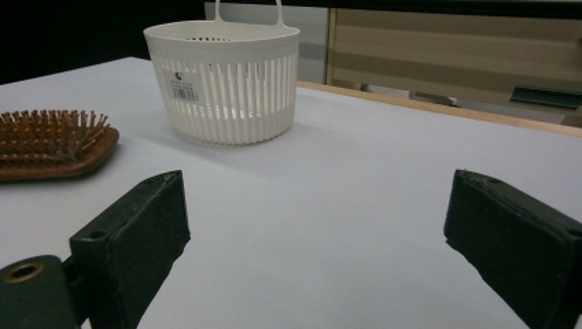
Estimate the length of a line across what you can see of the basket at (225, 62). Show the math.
Physical size ≈ 13.5 cm
Edges: (155, 71), (295, 71)
Apparent size = 295 - 155 = 140 px
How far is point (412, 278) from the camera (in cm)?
16.8
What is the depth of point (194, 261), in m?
0.179
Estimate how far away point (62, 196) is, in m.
0.230
